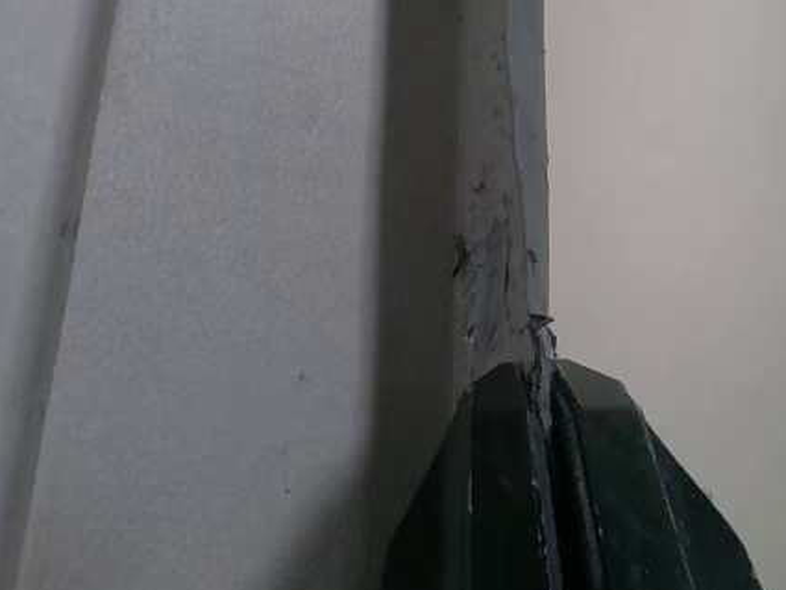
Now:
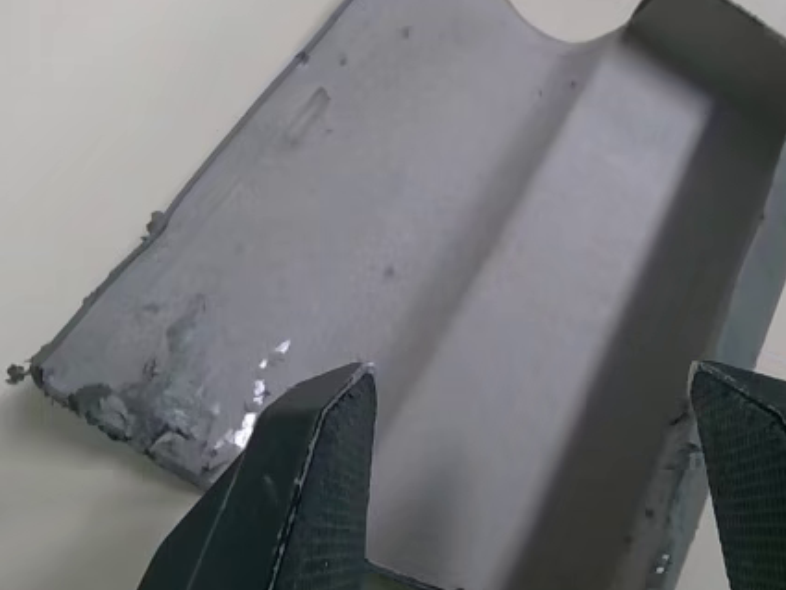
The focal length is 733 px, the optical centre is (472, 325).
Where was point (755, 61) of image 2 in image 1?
out of view
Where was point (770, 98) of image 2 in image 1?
out of view
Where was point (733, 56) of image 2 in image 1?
out of view
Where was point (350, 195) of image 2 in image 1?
out of view
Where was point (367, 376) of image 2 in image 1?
on the gripper
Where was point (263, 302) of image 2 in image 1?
out of view
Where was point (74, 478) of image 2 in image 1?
out of view
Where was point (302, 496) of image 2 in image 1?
on the gripper
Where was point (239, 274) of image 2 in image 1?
out of view
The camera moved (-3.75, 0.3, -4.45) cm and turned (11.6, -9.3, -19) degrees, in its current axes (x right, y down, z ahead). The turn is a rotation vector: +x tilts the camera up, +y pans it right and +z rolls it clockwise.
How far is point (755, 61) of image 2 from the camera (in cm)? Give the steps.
Same point in image 1: out of view, so can't triangulate
Depth ≈ 18.0 cm
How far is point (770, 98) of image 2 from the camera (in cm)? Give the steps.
Same point in image 1: out of view, so can't triangulate
Depth ≈ 18.4 cm
